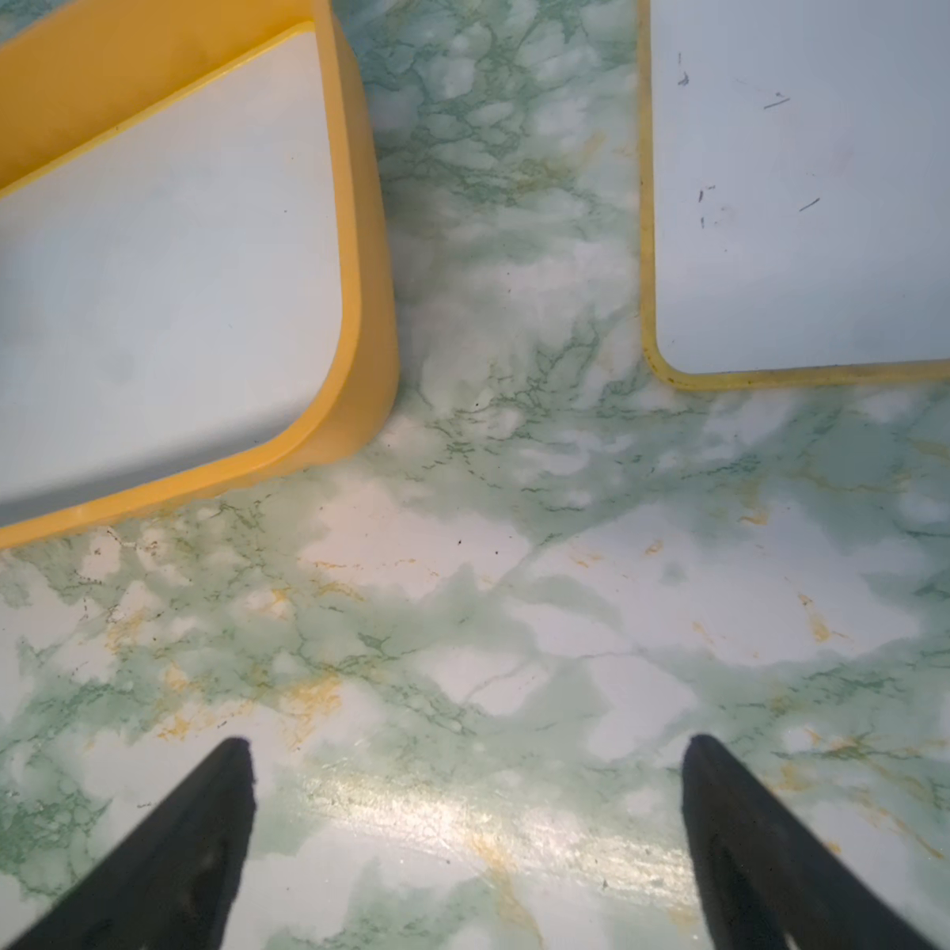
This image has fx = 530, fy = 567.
In gripper coordinates, how is the whiteboard located at (x=917, y=169) offset from the fingertips? Measure in cm. A rough figure will do.
right 18, then up 9, then forward 17
